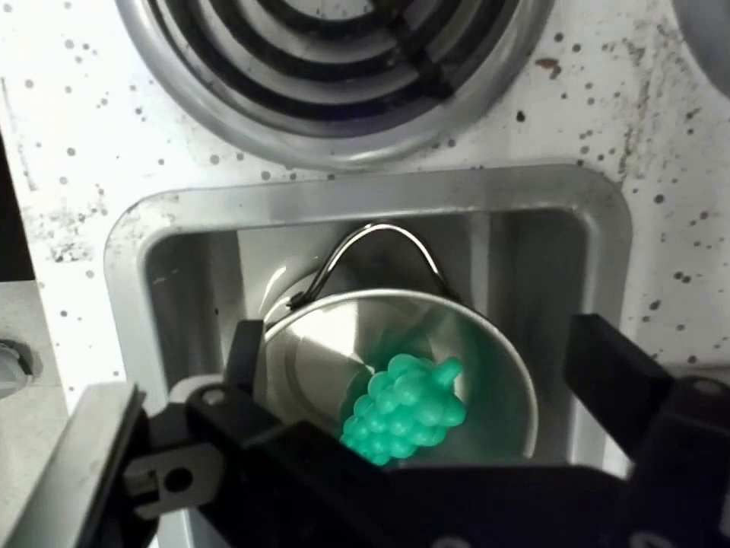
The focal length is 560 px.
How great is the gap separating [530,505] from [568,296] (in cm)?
13.7

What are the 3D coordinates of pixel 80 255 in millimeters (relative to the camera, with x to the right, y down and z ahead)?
(-101, -7, 191)

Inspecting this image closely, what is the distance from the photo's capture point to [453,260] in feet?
0.83

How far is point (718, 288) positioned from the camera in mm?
215

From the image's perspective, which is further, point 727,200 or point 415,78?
point 727,200

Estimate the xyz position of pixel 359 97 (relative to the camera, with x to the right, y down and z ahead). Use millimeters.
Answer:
(-2, -54, 171)

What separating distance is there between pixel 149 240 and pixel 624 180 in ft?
0.54

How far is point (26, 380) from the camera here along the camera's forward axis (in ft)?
2.51

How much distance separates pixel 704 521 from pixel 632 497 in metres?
0.01

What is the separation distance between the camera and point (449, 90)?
17.3 centimetres

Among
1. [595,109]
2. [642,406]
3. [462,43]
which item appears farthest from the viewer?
[595,109]

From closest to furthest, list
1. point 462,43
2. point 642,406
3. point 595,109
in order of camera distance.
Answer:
point 642,406, point 462,43, point 595,109

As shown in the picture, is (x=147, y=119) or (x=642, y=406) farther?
(x=147, y=119)

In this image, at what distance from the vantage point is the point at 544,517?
8.6 cm

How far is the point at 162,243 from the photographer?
19.4 cm

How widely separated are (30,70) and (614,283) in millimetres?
209

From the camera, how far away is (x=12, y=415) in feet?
2.69

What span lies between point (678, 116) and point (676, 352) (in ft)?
0.29

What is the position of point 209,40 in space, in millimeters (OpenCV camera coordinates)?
(-47, -70, 164)

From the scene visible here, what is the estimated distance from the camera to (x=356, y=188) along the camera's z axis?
186 mm

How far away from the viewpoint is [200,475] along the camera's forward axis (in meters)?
0.11

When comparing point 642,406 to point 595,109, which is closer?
point 642,406

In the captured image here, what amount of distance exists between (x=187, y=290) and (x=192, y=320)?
0.046 ft
